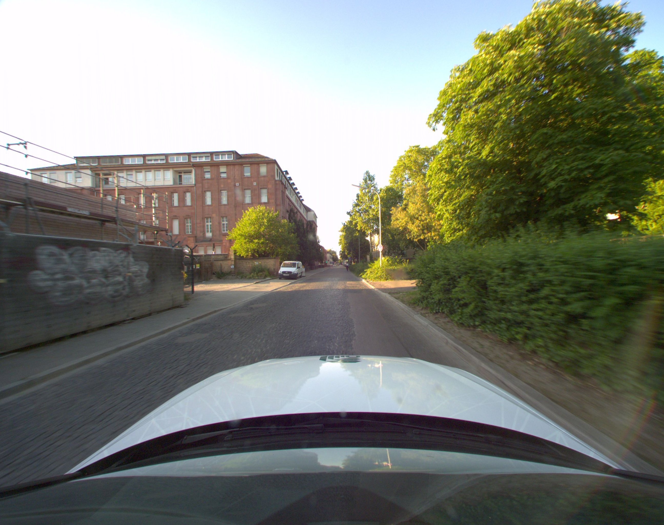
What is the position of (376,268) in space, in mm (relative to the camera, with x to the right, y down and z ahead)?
(3519, 616, 21807)

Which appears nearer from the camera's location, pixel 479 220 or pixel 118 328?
pixel 118 328

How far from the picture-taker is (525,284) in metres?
3.91

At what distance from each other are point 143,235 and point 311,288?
9.74 meters

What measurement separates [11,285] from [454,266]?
346 inches

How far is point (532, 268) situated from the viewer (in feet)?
12.8

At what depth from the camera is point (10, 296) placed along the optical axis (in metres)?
4.40

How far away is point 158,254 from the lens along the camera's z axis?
318 inches

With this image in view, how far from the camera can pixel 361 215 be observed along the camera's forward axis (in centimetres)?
3940

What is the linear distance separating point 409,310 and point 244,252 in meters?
23.6

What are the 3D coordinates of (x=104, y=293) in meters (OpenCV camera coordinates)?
(-5.74, 0.78, 6.13)

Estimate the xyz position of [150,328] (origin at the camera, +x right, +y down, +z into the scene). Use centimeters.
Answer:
(-463, 164, 617)

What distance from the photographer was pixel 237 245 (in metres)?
26.6

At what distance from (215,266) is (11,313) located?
25163 millimetres

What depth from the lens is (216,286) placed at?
733 inches

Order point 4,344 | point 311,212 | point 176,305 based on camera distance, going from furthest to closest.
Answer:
point 311,212
point 176,305
point 4,344

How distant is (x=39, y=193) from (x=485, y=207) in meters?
17.3

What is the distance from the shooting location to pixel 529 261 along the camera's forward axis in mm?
3927

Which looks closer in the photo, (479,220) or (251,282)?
(479,220)

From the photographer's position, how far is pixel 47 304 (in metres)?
4.96

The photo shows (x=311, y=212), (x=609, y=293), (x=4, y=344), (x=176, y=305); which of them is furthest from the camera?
(x=311, y=212)

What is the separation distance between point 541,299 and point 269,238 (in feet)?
86.8

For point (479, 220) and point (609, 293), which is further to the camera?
point (479, 220)
